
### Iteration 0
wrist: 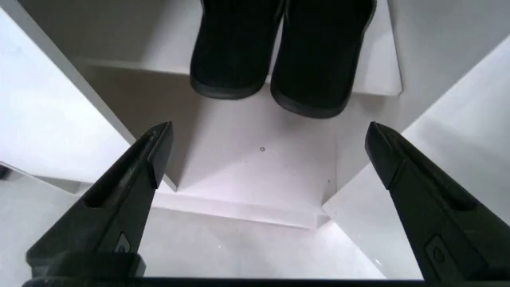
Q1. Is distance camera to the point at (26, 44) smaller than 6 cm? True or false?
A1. False


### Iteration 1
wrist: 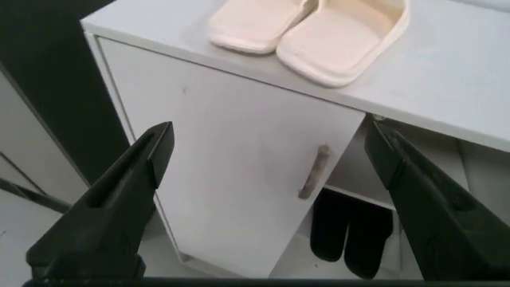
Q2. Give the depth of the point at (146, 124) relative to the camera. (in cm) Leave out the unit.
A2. 38.3

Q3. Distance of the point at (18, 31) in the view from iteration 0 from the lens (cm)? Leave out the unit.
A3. 12.8

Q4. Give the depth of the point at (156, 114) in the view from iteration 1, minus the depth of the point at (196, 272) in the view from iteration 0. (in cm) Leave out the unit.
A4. -7.4

